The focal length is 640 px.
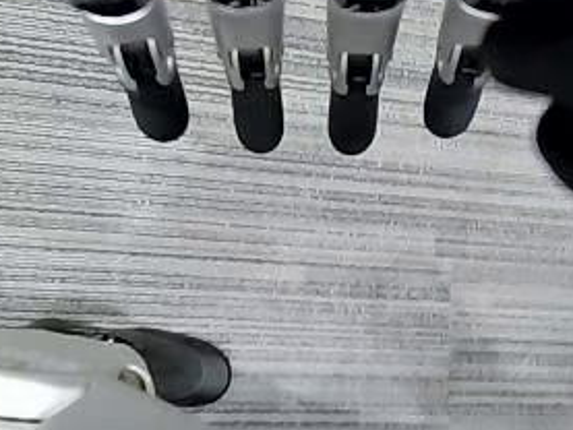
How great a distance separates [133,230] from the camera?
633 millimetres

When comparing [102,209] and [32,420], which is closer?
[32,420]

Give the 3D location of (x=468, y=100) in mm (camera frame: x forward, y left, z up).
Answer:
(171, -48, 30)

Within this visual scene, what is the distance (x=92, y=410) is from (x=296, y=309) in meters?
0.41

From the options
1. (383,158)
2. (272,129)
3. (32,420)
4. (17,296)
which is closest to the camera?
(272,129)

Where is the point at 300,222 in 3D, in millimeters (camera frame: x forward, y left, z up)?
(655, -14, -8)

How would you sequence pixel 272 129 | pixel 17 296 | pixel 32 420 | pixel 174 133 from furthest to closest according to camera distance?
1. pixel 17 296
2. pixel 32 420
3. pixel 272 129
4. pixel 174 133

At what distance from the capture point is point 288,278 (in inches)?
25.42

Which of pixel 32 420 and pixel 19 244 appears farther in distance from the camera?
pixel 19 244

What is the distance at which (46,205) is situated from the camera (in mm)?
627

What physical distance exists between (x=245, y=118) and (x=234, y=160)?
1.474 feet

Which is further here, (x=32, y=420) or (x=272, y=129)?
(x=32, y=420)

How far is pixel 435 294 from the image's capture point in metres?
0.66

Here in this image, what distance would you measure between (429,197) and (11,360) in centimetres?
47.2

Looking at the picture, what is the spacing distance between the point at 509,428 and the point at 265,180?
1.214 ft

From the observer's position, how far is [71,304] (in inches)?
24.28

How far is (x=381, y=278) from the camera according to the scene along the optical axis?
2.160 ft

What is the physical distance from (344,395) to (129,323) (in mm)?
223

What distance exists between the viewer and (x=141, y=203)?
2.092 feet

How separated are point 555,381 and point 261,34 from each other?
24.75 inches

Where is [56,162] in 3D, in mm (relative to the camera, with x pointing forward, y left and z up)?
(634, 213, 47)

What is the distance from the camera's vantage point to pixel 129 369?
356mm

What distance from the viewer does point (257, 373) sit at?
24.76 inches
